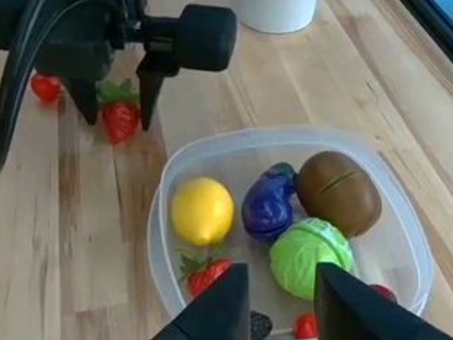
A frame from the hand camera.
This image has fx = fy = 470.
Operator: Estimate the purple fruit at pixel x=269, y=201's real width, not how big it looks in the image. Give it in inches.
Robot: Close to 1.3 inches.
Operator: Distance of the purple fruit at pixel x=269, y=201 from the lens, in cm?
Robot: It's about 31.9 centimeters away.
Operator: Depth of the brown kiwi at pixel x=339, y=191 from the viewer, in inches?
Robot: Around 12.5 inches.
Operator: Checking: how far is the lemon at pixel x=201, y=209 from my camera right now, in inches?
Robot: Looks like 12.3 inches.
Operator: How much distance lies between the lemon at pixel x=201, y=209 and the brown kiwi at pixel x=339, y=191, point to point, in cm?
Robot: Estimated: 9.3 centimeters.
